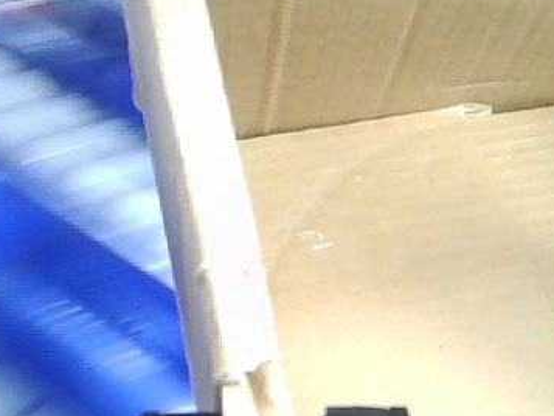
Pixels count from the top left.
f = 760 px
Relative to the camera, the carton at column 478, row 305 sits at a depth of 32 centimeters.
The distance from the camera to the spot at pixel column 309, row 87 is 33 centimeters.
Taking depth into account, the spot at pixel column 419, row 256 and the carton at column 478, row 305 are 3 centimeters apart.
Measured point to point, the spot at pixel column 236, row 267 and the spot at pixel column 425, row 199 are 24 centimeters apart.
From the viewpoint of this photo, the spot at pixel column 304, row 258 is 33 centimeters away.
